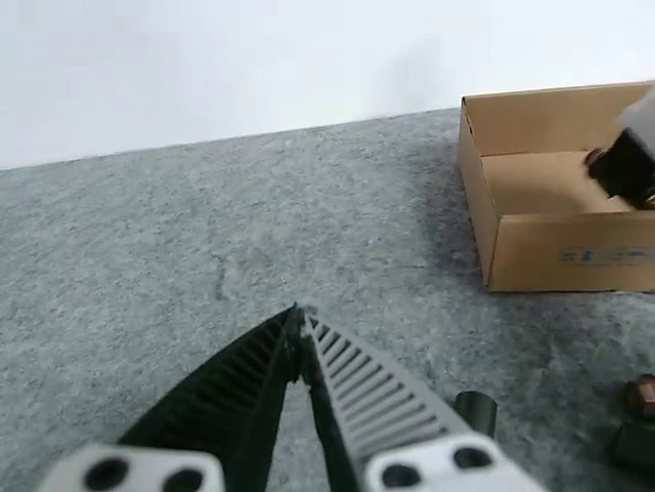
Depth-wise, point <340, 244> or point <446, 431>: which comes first?
Answer:
Point <446, 431>.
Would you say point <484, 466> or point <343, 161> is farther from the camera?
Answer:
Point <343, 161>.
How far back from the lens is point <73, 419>?
Answer:
23.5cm.
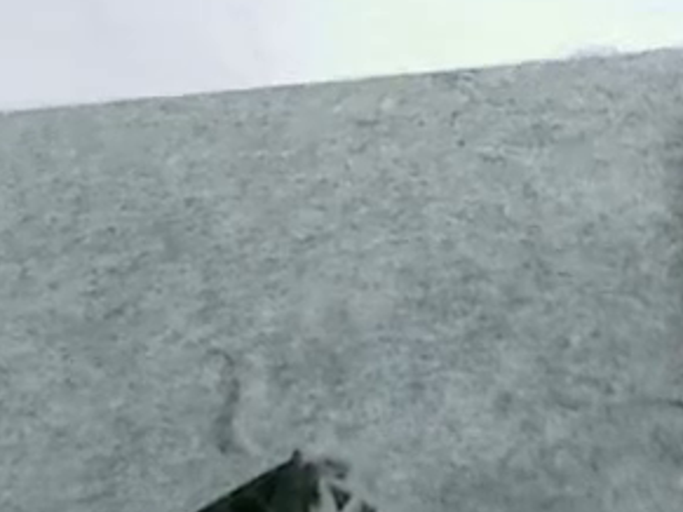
Depth-wise, point <641, 273> or point <261, 508>: which comes first?
Answer:
Point <261, 508>.
Would you say point <604, 445> or point <97, 95> is farther from the camera?
Answer:
Point <97, 95>.
How far back from the lens is point <278, 358>?
Answer:
31.8cm.
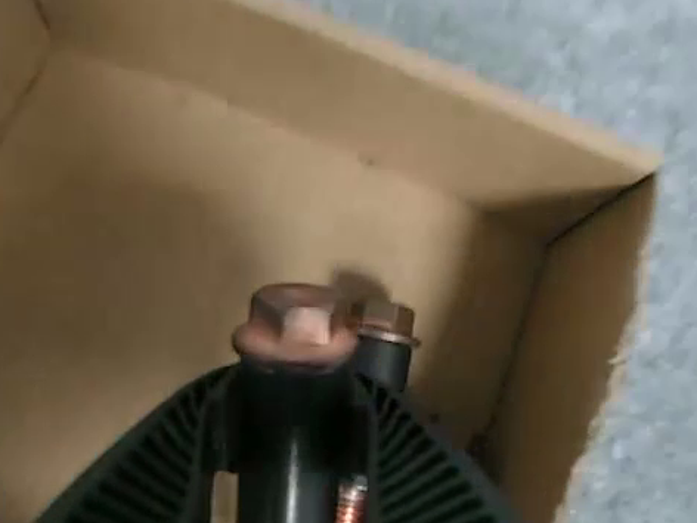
Depth-wise, point <603, 14> or point <220, 243>: which comes first?
Answer:
Point <220, 243>.
Would you say point <288, 217> or point <620, 21> is farther from the camera?
Answer:
Point <620, 21>.
How far back from the lens is point <498, 460>?
Answer:
16.3cm.
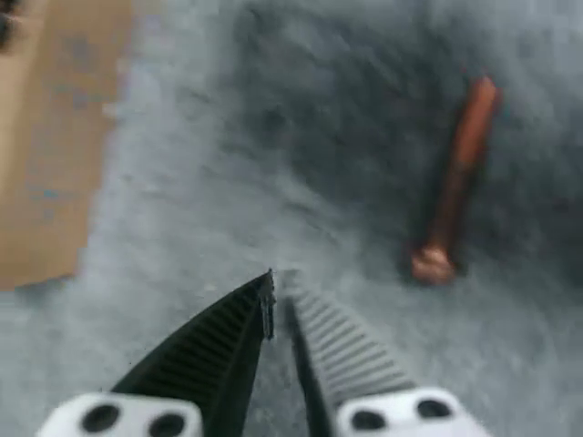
How far back from the lens is point <563, 359>?
Answer:
15.1cm.
